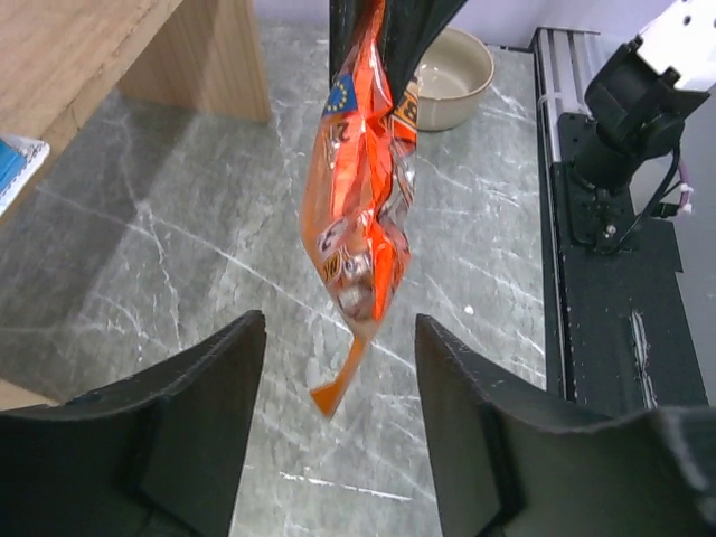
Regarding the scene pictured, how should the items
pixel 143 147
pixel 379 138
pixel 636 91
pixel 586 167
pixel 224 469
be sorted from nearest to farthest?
1. pixel 224 469
2. pixel 379 138
3. pixel 636 91
4. pixel 586 167
5. pixel 143 147

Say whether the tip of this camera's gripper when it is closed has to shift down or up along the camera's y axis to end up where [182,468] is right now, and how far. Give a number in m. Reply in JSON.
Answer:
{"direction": "down", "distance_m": 0.019}

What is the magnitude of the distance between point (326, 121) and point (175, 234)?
0.356 meters

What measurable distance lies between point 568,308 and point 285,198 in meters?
0.312

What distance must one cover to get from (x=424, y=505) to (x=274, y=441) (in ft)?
0.423

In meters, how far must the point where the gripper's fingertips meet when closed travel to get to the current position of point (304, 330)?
0.263

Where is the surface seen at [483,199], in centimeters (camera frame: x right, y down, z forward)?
(14.3, -8.0, 49.0)

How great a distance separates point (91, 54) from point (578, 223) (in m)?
0.452

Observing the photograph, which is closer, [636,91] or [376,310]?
[376,310]

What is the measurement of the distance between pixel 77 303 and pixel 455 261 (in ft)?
1.217

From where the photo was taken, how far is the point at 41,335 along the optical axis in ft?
1.303

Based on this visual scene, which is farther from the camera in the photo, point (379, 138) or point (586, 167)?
point (586, 167)

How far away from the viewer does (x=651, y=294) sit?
1.410 ft

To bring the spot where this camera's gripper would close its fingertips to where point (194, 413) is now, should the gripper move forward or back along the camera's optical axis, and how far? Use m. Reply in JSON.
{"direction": "back", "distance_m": 0.063}

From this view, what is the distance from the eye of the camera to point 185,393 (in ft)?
0.268

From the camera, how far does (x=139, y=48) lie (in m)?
0.283

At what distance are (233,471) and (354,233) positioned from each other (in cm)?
7.2

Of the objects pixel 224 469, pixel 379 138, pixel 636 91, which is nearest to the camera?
pixel 224 469

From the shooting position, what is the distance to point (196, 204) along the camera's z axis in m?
0.475

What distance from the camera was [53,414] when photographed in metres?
0.061

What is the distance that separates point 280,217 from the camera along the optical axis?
0.469m

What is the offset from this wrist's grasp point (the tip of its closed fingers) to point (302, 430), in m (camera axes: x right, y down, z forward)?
(-0.039, 0.114, 0.214)

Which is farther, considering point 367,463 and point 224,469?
point 367,463

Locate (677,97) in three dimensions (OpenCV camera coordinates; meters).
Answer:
(0.272, -0.147, 0.367)

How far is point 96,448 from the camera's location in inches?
2.12

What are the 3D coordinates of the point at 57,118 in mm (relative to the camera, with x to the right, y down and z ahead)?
(-163, -84, 236)

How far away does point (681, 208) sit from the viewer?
0.483 meters
